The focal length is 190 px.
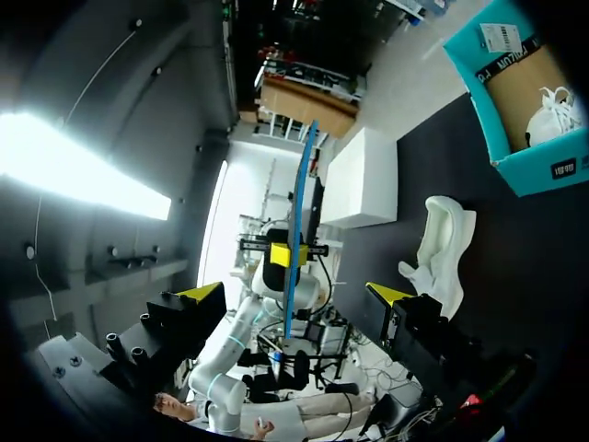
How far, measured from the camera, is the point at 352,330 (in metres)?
1.84

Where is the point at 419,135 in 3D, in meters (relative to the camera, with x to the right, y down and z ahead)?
(0.388, -0.257, 0.488)

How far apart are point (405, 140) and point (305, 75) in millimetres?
3082

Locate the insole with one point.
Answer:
(302, 192)

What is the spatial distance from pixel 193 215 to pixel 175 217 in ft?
1.88

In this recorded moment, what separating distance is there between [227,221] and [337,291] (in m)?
4.54

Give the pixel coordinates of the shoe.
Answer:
(442, 245)

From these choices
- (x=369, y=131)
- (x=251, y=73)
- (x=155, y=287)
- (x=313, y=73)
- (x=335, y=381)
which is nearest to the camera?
(x=369, y=131)

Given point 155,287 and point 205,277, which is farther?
point 205,277

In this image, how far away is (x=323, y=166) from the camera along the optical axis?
4.70m

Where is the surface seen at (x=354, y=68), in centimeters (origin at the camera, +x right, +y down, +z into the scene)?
(115.3, -293.1, 289.7)

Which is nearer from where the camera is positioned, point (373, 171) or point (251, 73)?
point (373, 171)

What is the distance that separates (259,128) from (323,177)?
7.939ft

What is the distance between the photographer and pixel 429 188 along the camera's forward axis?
0.43 meters

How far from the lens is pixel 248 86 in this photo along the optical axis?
4.45 meters

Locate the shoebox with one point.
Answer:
(515, 152)

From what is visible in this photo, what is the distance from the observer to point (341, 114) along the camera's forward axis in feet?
9.96

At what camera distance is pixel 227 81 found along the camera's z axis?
3.37 metres

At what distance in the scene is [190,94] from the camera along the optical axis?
3183 millimetres

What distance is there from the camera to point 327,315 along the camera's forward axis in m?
2.25
